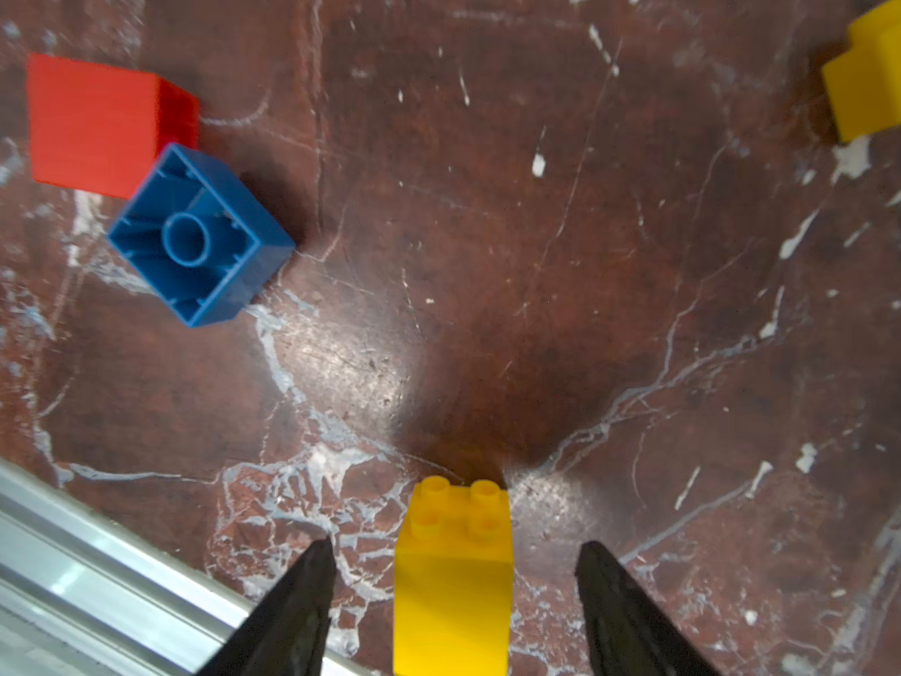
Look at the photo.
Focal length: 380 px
**Question:** Which side of the frame, left or right, would you cut away to lose the red lego seen at (106,114) while keeping the yellow lego seen at (455,543)?
**Answer:** left

**Question:** Do you agree or disagree: the gripper isn't to the right of the red lego seen at (106,114) in the wrist camera image.
**Answer:** disagree

**Question:** Splitting the photo down the middle, which half would be safe to throw away if the small blue studded plastic brick seen at (196,233) is needed, left or right?
**Answer:** right

**Question:** Which sideways error, right or left from the camera's view, does the gripper have when the small blue studded plastic brick seen at (196,233) is the reference?
**Answer:** right

